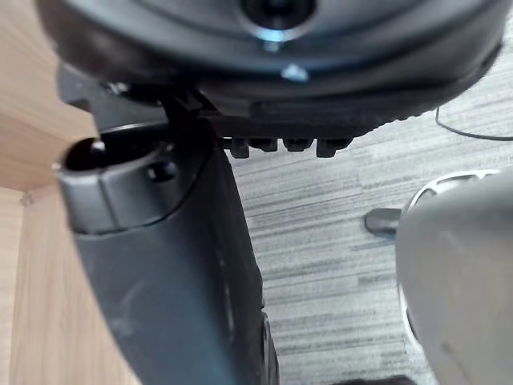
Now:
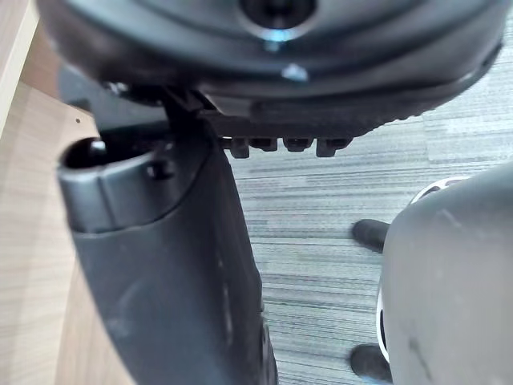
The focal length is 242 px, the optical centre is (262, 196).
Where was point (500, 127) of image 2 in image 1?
[418, 146]
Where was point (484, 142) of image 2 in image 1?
[406, 163]
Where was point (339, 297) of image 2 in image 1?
[302, 338]
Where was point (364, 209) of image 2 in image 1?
[311, 243]
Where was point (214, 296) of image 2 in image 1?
on the gripper
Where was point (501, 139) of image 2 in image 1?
[420, 158]
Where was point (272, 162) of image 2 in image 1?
hidden
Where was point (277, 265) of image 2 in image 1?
hidden
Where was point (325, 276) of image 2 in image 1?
[285, 318]
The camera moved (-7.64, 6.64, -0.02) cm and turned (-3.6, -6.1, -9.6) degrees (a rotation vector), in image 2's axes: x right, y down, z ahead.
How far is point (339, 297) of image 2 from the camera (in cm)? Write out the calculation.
Match in image 1: (302, 338)
Lens distortion: small
With the camera's turn undone = (302, 338) rotated by (3.6, 6.1, 9.6) degrees = (304, 327)
Shift in x = 304 − 339 = -35 px
Pixels from centre = 304 − 262 = 42 px
Depth = (focal length × move right − pixels from centre × move ahead) ÷ shift = (242 × (-7.64) − 42 × (-0.02)) ÷ (-35) = (-1848.88 − (-0.84)) ÷ (-35) = -1848.04 ÷ (-35) = 52.8 cm
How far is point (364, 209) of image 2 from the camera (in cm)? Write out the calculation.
Match in image 1: (311, 243)
Lens distortion: small
With the camera's turn undone = (311, 243) rotated by (3.6, 6.1, 9.6) degrees = (330, 238)
Shift in x = 330 − 364 = -34 px
Pixels from centre = 330 − 262 = 68 px
Depth = (focal length × move right − pixels from centre × move ahead) ÷ shift = (242 × (-7.64) − 68 × (-0.02)) ÷ (-34) = (-1848.88 − (-1.36)) ÷ (-34) = -1847.52 ÷ (-34) = 54.3 cm
